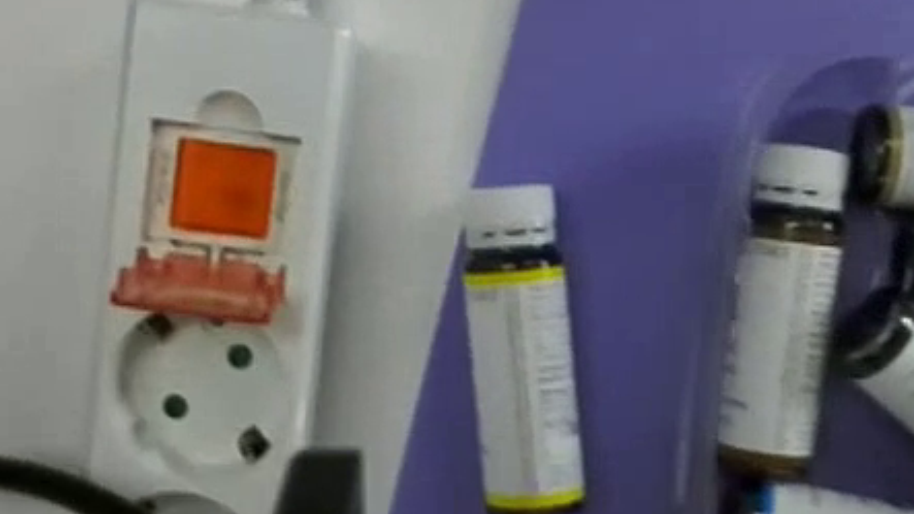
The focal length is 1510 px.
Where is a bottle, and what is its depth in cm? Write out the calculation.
Pixel: (793, 248)
Edges: (759, 474), (805, 147)
Apparent size = sqrt((805 - 759)**2 + (474 - 147)**2) = 330 px
True size ~ 7.7 cm
Depth = focal length * true size / apparent size = 1510 * 7.7 / 330 = 35.2 cm
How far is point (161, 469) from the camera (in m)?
0.34
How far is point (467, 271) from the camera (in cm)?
35.4
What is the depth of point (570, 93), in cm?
36.8
